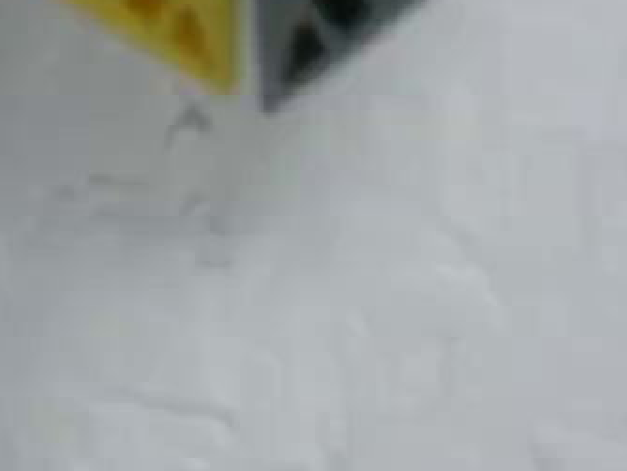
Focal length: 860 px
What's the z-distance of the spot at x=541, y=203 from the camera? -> 17.2 cm
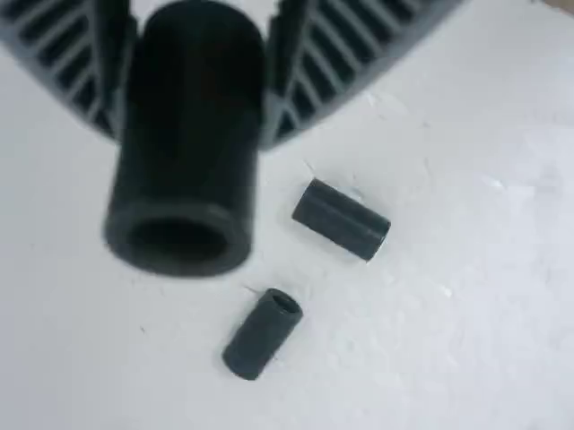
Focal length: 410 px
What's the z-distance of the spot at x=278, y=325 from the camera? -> 28.9 cm
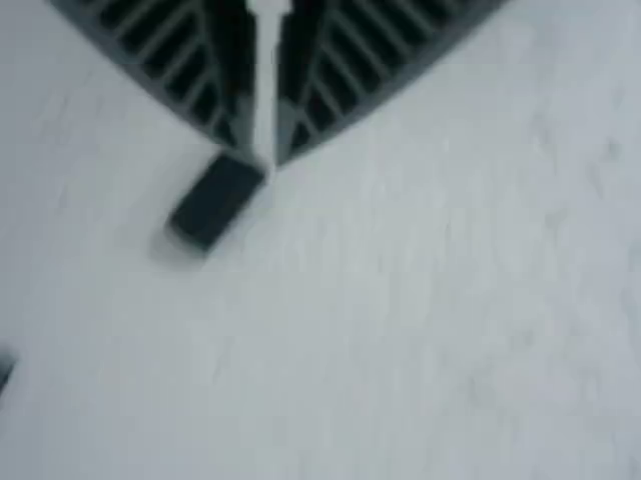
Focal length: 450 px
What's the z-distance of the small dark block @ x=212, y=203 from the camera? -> 28.7 cm
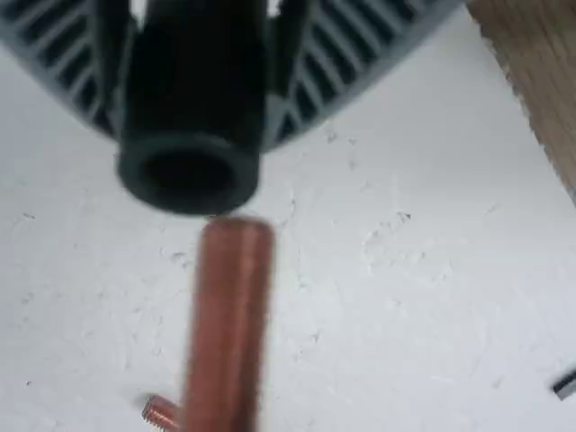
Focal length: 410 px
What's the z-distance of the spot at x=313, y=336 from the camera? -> 22.3 cm
